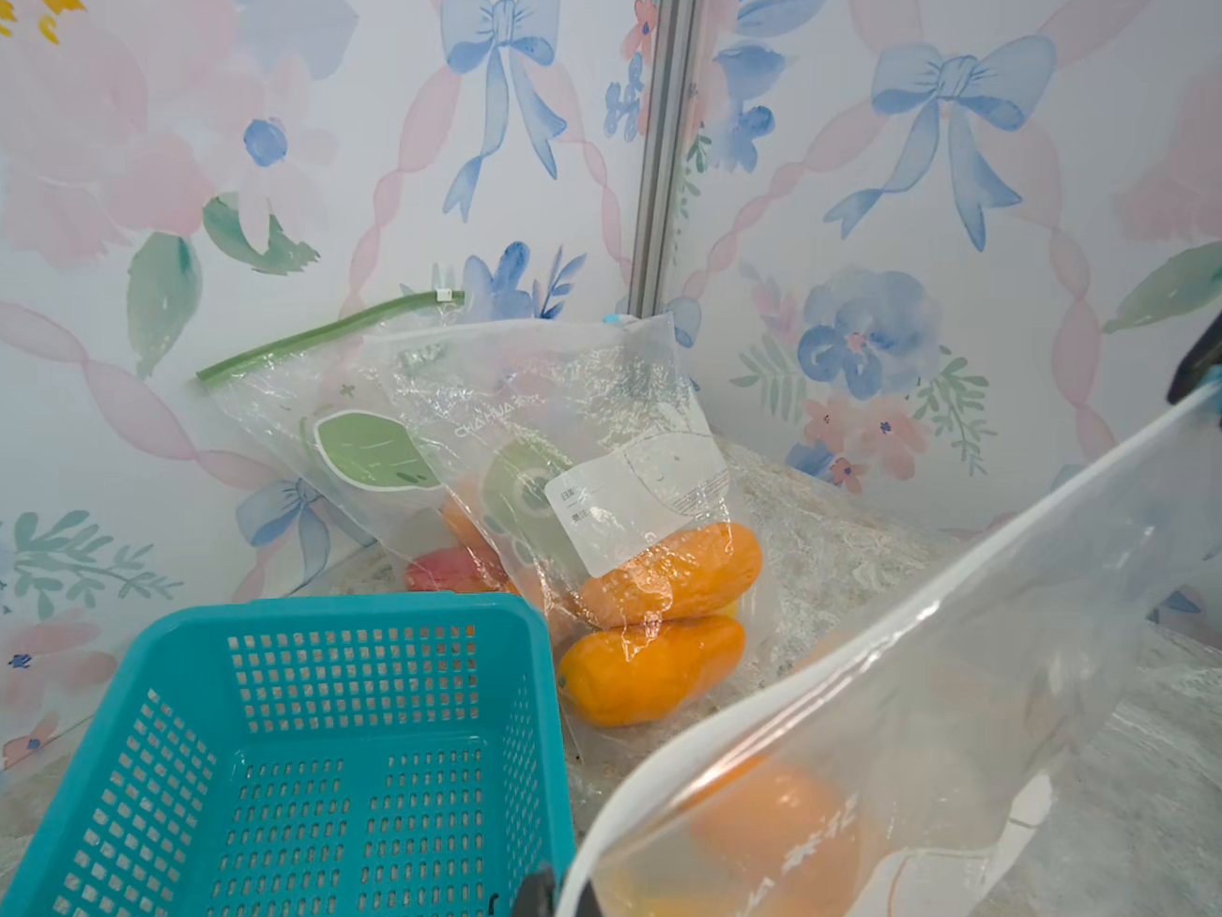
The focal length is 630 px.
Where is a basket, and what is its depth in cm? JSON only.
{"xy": [310, 806], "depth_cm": 43.2}
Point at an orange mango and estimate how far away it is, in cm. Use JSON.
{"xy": [692, 575], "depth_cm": 46.0}
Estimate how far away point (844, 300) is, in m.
0.706
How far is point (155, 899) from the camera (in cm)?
36.1
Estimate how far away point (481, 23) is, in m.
0.523
